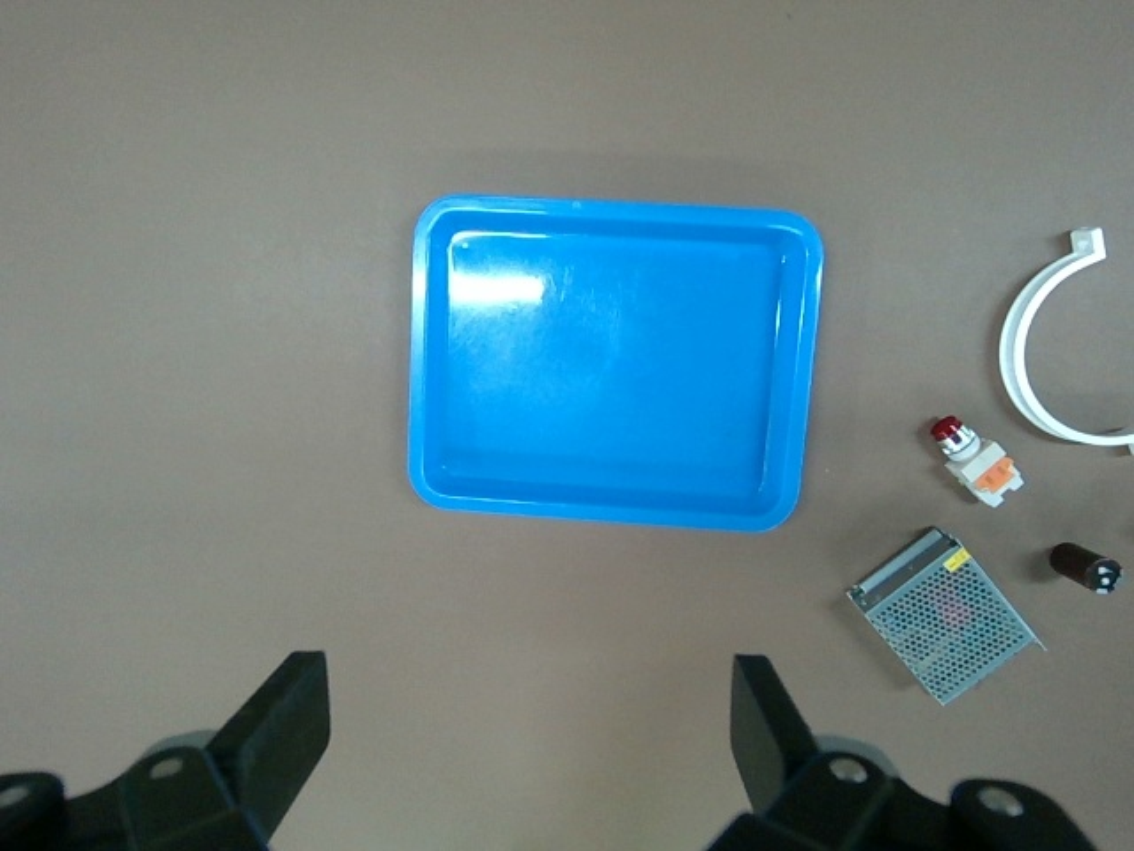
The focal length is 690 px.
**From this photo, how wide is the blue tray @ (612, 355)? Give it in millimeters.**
It measures about 334 mm.

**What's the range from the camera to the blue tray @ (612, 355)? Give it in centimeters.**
It's roughly 59.7 cm from the lens.

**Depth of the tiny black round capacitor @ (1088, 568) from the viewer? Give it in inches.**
Approximately 21.7 in.

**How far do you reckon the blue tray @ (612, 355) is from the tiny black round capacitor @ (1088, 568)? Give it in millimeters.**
Roughly 425 mm.

